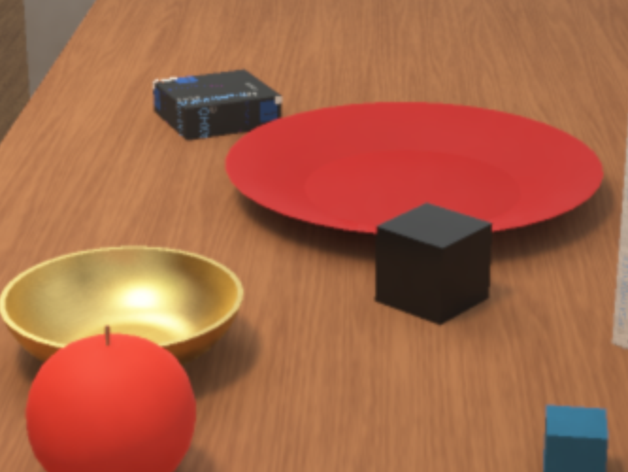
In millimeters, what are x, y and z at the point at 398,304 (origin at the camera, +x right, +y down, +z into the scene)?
(51, 41, 958)

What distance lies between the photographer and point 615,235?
3.495 ft

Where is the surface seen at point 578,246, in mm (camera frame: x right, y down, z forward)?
(175, 7, 1048)

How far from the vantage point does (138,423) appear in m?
0.73

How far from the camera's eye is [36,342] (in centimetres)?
84.3

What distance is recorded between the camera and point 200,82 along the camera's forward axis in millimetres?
1284

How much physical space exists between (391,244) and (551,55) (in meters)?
0.56

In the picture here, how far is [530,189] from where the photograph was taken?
1.12 m

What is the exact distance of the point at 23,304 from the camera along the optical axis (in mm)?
910

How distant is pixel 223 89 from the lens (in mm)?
1266

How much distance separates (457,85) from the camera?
1.36 metres

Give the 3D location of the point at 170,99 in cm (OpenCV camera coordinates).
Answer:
(-11.3, -10.8, 125.2)

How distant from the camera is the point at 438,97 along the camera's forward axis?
133.6 cm
